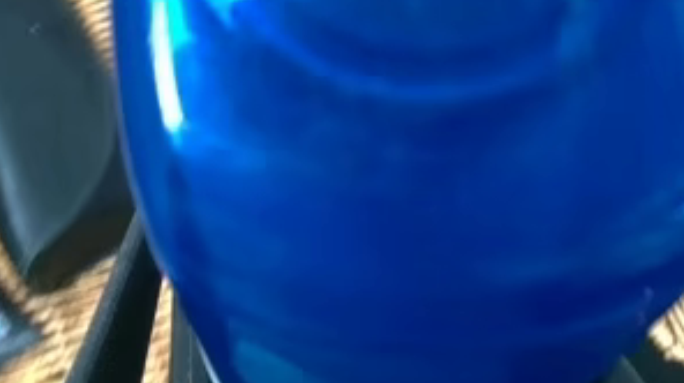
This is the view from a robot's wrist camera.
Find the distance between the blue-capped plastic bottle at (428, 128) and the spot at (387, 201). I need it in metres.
0.006 metres
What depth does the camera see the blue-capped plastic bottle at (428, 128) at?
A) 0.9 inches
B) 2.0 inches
B) 2.0 inches
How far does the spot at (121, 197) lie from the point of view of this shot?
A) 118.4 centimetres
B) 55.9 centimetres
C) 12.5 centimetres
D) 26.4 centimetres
D) 26.4 centimetres
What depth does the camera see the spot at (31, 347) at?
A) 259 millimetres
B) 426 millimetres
A) 259 millimetres
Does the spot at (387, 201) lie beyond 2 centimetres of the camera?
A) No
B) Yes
B) Yes
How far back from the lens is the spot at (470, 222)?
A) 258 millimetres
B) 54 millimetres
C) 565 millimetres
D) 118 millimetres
B) 54 millimetres
